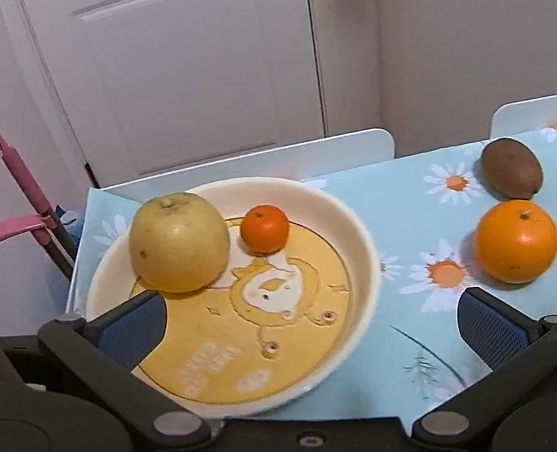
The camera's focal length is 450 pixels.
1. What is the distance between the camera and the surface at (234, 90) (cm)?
126.2 centimetres.
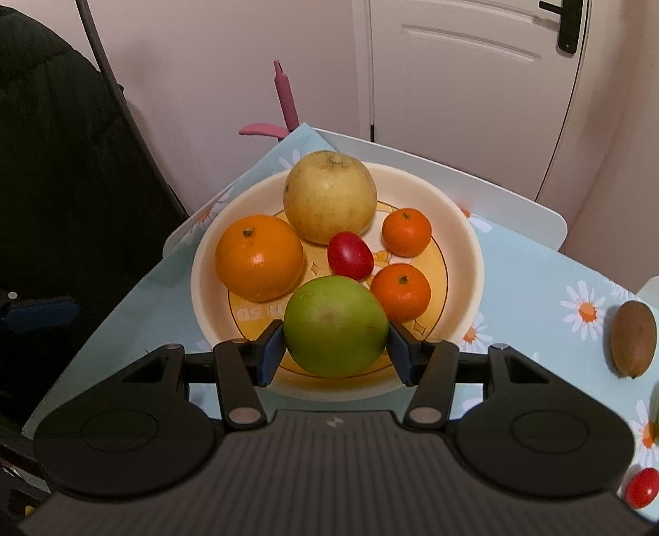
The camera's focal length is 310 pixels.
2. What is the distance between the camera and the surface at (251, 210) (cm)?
25.4 centimetres.
